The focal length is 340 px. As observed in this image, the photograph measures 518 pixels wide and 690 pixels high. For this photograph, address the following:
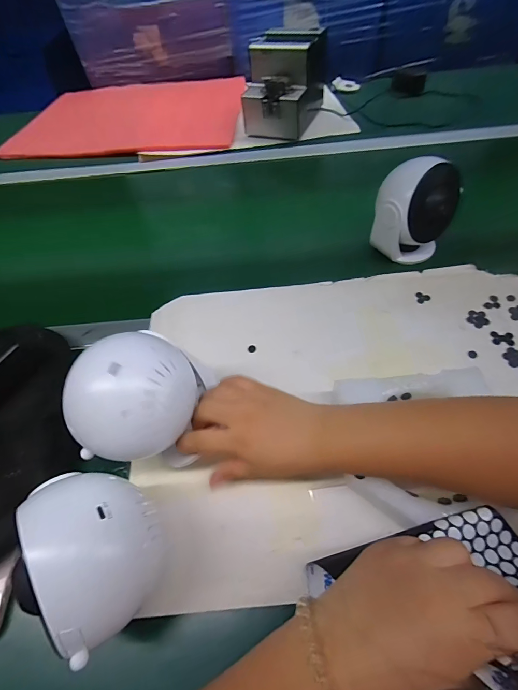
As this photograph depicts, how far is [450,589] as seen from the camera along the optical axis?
0.183 meters

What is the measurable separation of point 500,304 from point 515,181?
77.2 cm

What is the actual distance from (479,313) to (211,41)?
1031mm

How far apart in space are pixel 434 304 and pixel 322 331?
0.497ft

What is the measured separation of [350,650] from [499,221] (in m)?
1.234

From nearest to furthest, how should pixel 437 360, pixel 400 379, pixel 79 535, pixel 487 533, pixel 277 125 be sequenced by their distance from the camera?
1. pixel 79 535
2. pixel 487 533
3. pixel 400 379
4. pixel 437 360
5. pixel 277 125

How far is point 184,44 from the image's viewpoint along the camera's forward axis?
93.0 centimetres

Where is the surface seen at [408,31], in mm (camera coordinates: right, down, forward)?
(427, -895, 968)

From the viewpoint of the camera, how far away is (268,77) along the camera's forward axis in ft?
2.230

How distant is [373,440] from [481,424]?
0.079 meters

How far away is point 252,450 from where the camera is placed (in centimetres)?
27.9

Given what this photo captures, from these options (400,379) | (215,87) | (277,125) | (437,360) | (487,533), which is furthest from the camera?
(215,87)

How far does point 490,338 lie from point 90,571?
45.4cm

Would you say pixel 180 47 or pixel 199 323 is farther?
pixel 180 47

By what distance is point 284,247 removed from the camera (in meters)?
1.111

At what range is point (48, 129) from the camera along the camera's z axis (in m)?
0.825

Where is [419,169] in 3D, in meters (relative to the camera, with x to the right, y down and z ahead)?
(0.202, -0.221, 0.430)

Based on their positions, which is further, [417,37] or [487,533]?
[417,37]

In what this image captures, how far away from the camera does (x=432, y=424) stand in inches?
10.71

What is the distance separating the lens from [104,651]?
0.915 feet

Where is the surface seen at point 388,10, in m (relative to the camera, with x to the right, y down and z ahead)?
(0.349, -0.901, 0.913)

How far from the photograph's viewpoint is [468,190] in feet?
3.717

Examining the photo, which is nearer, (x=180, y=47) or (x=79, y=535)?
(x=79, y=535)
